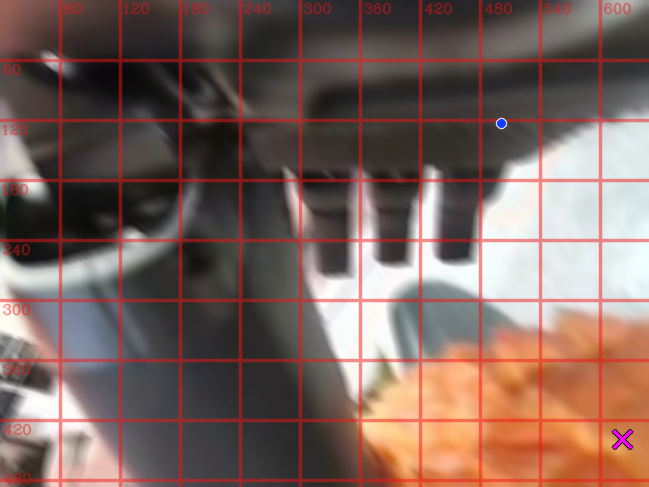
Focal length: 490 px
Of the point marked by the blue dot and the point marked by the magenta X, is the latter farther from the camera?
yes

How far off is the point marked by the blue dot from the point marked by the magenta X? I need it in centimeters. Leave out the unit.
7.5

